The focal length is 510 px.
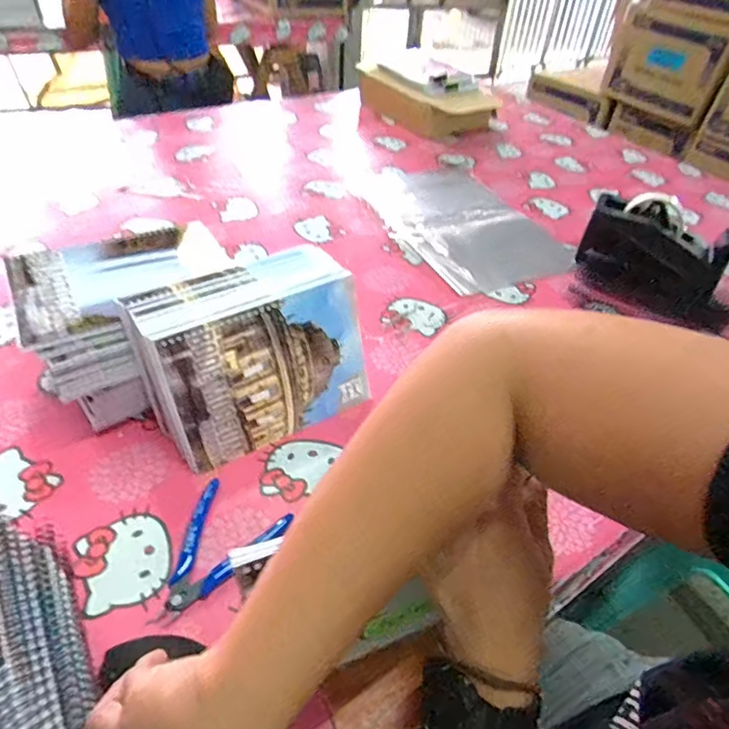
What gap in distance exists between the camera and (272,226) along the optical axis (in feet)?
2.768

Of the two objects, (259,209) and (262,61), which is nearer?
(259,209)

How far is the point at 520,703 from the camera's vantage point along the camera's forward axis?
0.880ft

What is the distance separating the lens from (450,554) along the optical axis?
0.299 meters

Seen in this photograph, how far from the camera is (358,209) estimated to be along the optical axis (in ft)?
2.912

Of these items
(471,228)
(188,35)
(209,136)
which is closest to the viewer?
(471,228)

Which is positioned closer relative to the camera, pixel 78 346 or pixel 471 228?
pixel 78 346

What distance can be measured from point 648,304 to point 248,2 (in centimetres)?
207.5

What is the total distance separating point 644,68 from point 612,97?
0.178 meters

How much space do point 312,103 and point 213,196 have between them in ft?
1.825

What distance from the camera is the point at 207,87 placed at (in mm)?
1692

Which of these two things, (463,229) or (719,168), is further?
(719,168)

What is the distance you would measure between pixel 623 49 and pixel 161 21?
1774 mm

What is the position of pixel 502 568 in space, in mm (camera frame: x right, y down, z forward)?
(78, 115, 288)

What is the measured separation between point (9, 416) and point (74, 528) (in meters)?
0.167

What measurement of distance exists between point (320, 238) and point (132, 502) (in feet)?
1.615

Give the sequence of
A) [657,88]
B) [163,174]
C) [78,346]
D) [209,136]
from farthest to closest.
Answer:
[657,88] > [209,136] > [163,174] > [78,346]

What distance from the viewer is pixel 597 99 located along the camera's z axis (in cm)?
210.9

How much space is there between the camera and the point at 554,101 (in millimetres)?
2480

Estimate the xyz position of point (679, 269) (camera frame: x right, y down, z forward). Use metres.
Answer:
(0.461, -0.139, 0.738)

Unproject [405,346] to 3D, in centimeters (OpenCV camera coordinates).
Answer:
(5.2, -2.3, 64.0)

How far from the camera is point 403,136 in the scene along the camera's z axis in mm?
1165

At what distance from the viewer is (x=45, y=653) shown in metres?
0.302
